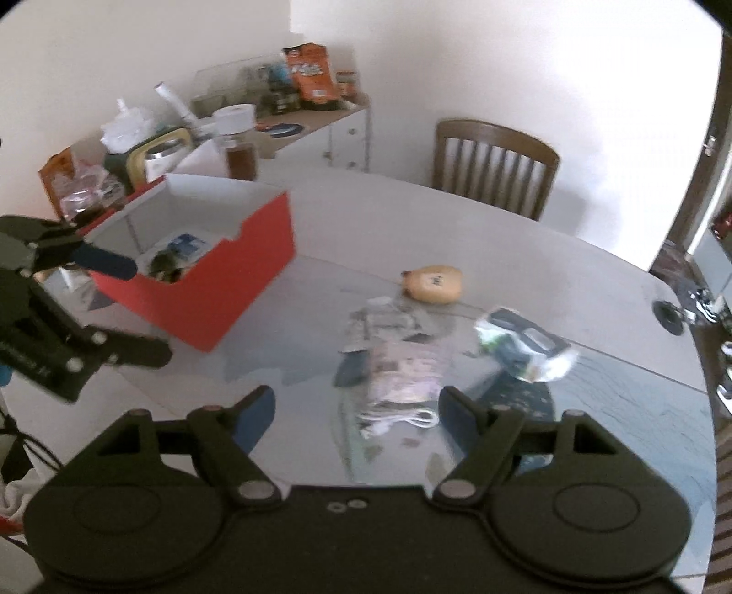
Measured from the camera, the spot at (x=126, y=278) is 21 centimeters away.
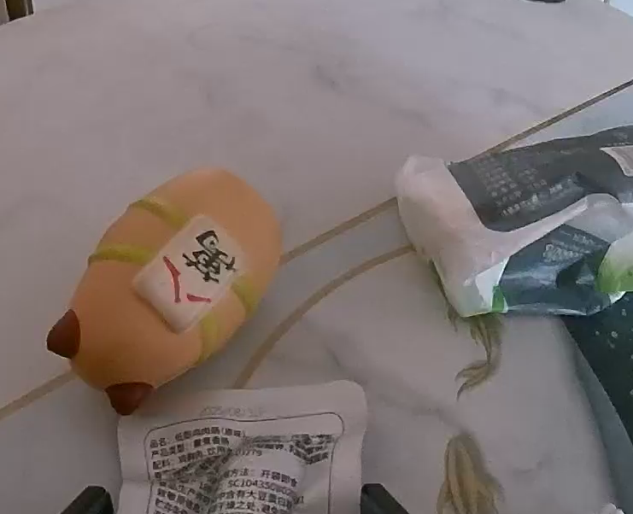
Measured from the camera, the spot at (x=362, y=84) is 33 centimeters away.
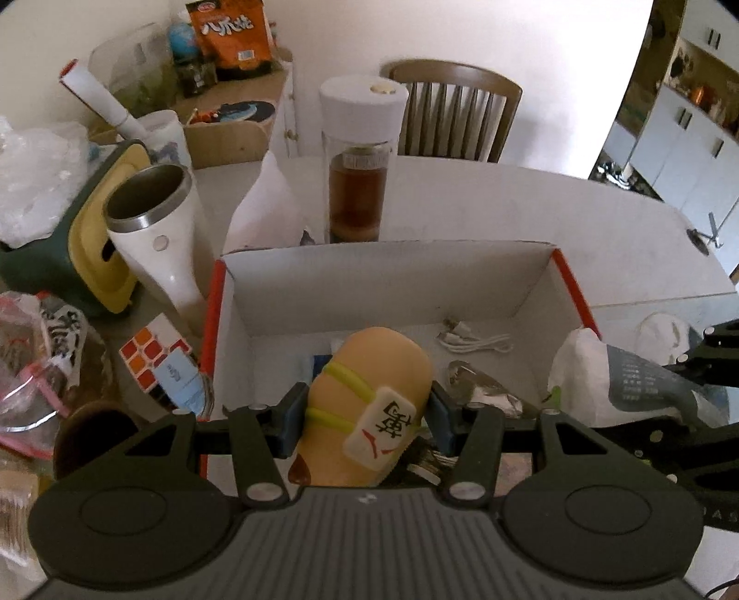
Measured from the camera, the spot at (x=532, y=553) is 4 centimeters away.
